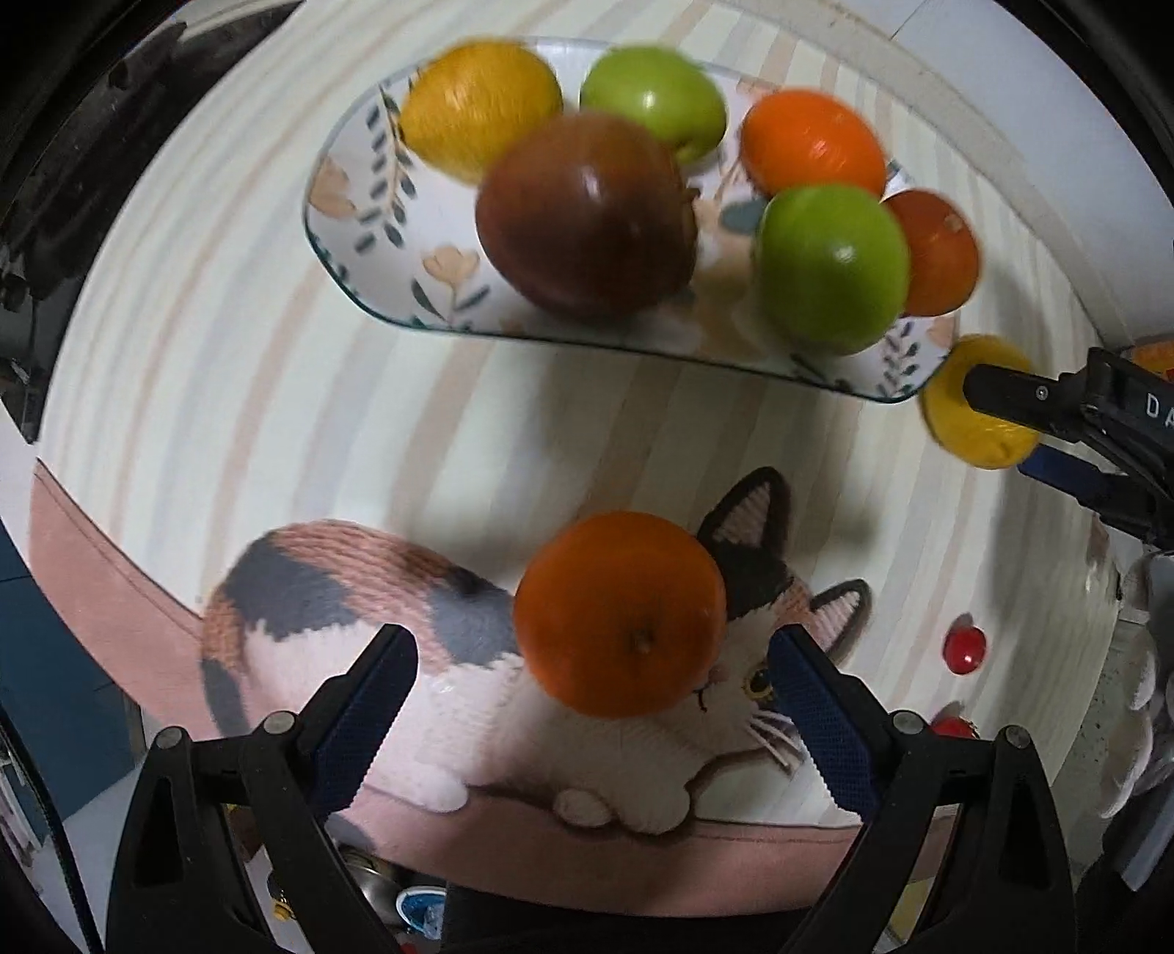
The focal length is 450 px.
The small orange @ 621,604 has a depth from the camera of 11.0 cm.
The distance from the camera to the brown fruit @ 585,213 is 9.1 cm.
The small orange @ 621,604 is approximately 5.9 cm in width.
